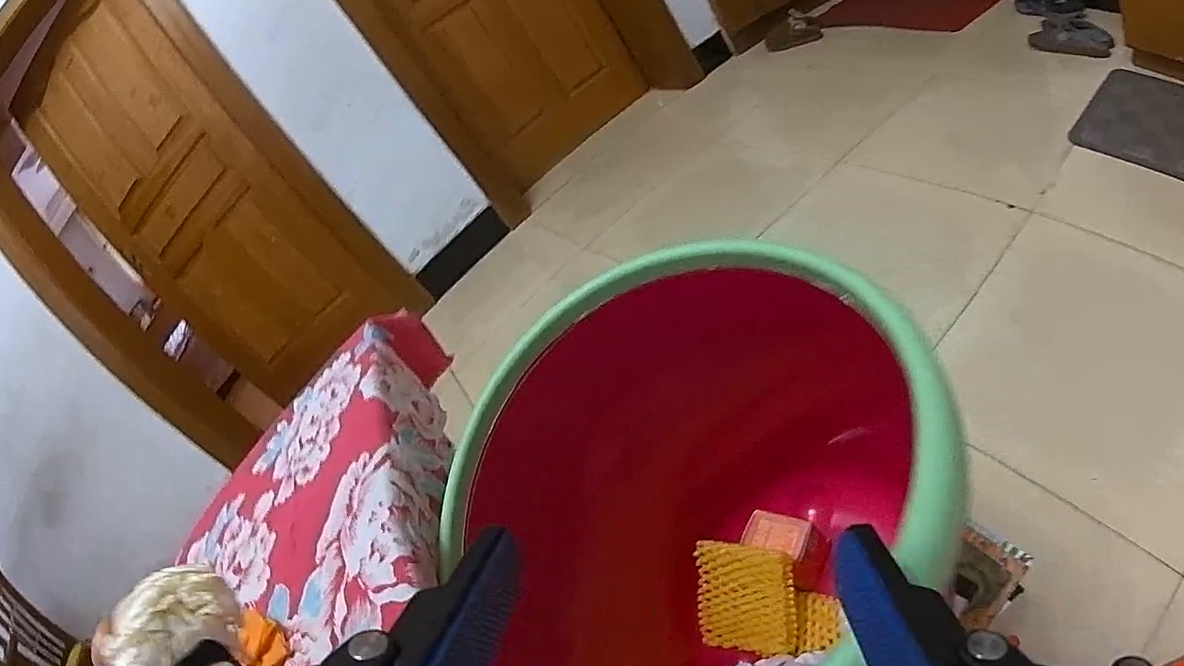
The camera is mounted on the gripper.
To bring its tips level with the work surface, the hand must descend 0.034 metres.
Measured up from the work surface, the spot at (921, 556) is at 0.000 metres.
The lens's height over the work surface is 0.143 metres.
